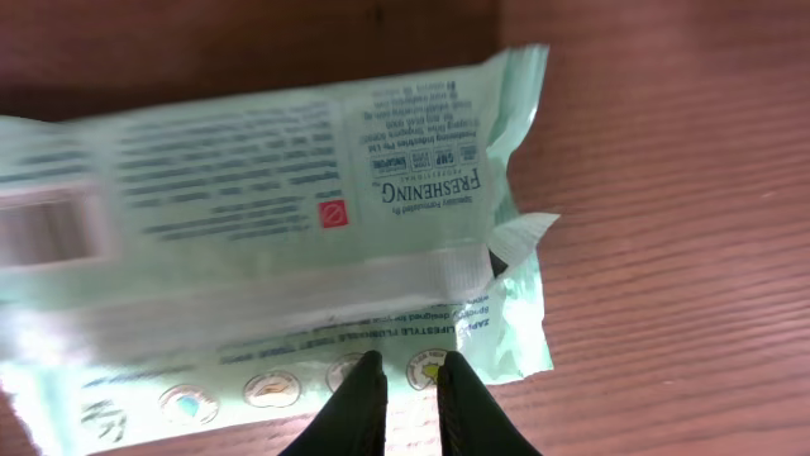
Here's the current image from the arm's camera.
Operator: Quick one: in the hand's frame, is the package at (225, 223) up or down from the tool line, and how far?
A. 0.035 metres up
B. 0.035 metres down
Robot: A.
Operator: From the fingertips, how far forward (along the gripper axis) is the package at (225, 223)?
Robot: 0.008 metres.
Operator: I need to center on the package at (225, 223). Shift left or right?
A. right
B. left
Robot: B.
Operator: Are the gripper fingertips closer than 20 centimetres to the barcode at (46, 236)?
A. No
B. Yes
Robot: B.
